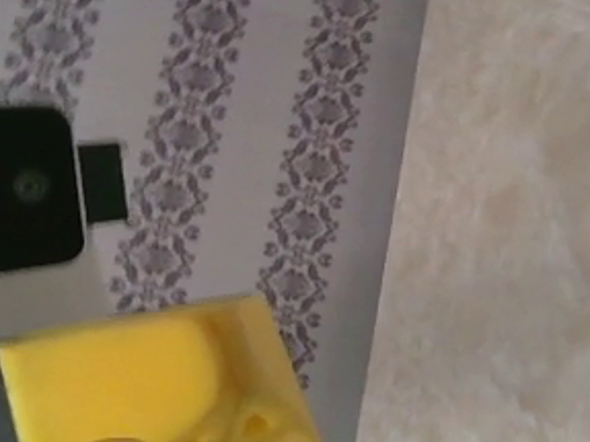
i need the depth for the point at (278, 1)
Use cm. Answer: About 81.8 cm.
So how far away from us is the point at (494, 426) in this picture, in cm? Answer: About 50.5 cm.
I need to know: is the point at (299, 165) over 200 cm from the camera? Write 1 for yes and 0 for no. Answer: 0
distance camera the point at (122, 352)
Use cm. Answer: About 13.3 cm.
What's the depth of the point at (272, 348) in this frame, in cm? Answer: About 14.6 cm.
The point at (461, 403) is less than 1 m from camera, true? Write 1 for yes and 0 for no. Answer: 1
